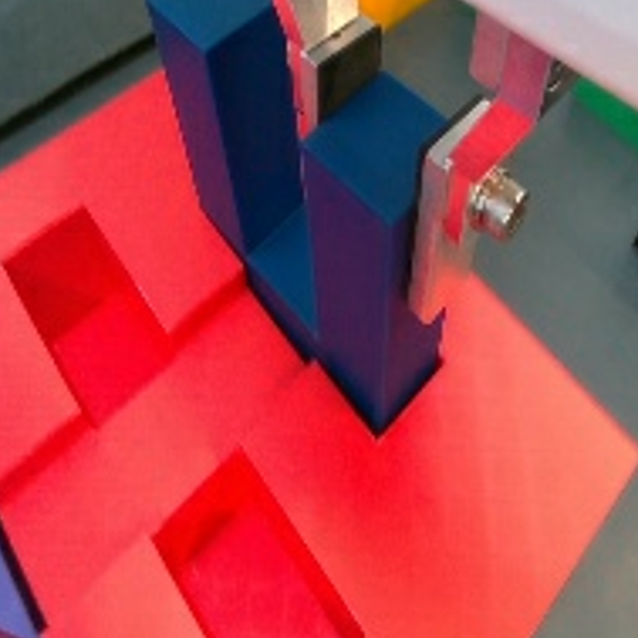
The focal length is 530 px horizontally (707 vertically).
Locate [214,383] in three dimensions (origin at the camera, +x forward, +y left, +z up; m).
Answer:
(0.193, 0.037, -0.017)

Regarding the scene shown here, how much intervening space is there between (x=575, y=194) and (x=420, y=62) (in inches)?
4.59

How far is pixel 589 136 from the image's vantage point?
1.013 feet

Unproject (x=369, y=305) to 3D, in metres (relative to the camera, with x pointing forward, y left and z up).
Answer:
(0.146, -0.014, 0.003)

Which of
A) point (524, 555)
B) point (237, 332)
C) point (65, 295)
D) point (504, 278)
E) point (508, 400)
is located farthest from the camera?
point (504, 278)

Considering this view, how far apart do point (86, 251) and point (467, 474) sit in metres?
0.169

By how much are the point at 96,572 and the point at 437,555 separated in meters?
0.105

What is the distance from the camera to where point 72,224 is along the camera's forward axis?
0.717ft

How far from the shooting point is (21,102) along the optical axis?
0.311 m

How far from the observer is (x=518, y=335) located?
0.188 metres

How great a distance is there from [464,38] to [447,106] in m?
0.054

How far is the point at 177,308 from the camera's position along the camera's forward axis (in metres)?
0.196

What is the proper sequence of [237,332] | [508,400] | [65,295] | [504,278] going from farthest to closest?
[504,278], [65,295], [237,332], [508,400]

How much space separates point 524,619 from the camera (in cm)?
14.7

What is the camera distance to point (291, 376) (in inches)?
7.62

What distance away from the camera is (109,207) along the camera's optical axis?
21.7 cm

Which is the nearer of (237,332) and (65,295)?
(237,332)

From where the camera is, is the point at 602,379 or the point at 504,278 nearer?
the point at 602,379

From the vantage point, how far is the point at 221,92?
0.166 metres

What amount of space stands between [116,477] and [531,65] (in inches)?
6.07

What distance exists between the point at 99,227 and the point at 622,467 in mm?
202

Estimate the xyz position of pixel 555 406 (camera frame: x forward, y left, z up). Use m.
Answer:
(0.176, -0.081, -0.023)

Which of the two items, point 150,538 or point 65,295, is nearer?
point 150,538
